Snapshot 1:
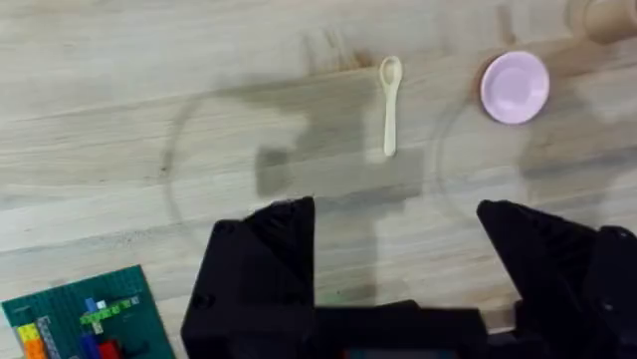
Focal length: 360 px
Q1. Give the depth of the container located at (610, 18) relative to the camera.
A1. ~404 millimeters

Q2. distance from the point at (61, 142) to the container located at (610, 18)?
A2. ~616 millimeters

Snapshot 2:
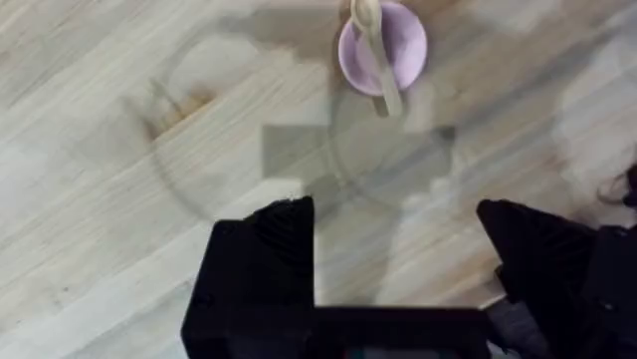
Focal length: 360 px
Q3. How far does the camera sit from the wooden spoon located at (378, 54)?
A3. ~325 millimeters

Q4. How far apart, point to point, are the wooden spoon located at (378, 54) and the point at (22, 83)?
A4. ~315 millimeters

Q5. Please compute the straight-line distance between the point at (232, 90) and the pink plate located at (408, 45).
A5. ~164 millimeters

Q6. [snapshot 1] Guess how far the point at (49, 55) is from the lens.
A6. ~368 millimeters

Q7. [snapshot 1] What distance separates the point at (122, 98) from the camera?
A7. ~382 millimeters

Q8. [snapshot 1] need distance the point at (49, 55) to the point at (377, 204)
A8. ~383 millimeters

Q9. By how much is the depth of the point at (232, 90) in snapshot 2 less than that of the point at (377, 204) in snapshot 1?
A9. 97 millimeters

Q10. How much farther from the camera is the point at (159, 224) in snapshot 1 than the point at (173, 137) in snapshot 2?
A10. 71 millimeters

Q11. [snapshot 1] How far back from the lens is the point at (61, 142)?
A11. ~386 millimeters

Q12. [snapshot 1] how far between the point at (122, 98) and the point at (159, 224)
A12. ~142 millimeters

